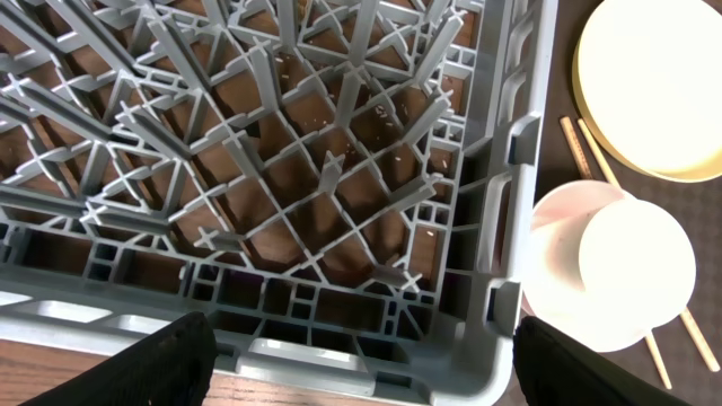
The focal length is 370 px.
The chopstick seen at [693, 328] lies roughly 36.5 centimeters from the fingertips.
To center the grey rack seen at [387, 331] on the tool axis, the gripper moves 1.8 centimeters to the right and 12.8 centimeters down.
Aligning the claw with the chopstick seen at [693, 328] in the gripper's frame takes 28.4 centimeters to the right and 16.2 centimeters down.
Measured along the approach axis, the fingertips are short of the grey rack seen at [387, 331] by 12.7 centimeters.
